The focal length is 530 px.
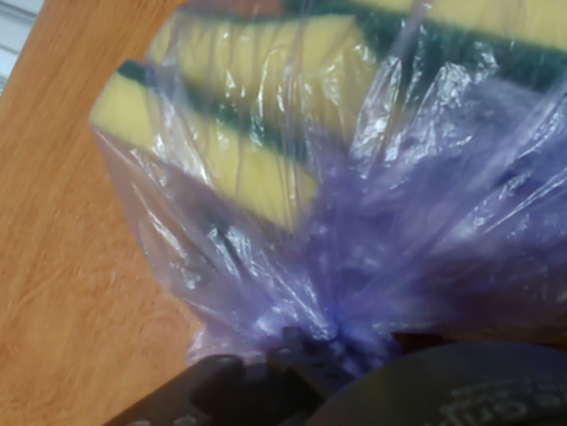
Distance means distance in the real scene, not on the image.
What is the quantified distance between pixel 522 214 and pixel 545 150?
0.76 inches

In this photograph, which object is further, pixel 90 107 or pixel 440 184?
pixel 90 107

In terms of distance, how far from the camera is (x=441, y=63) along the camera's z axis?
154mm

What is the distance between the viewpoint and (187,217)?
7.69 inches

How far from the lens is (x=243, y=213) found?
7.28 inches

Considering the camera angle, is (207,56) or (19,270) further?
(19,270)

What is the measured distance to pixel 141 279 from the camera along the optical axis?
0.303 m

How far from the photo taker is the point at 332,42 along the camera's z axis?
16.4 centimetres

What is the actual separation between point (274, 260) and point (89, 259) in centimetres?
16.4

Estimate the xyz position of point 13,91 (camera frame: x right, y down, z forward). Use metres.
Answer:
(-0.166, -0.074, 0.324)

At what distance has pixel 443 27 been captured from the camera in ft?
0.504

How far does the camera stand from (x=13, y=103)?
1.061ft

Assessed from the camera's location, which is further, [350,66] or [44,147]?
[44,147]

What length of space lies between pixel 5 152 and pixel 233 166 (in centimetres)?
20.4

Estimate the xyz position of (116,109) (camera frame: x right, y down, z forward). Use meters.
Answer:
(-0.064, -0.040, 0.203)

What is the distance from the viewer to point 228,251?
191 millimetres

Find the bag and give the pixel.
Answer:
(434, 213)

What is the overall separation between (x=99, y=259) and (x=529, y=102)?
0.788ft
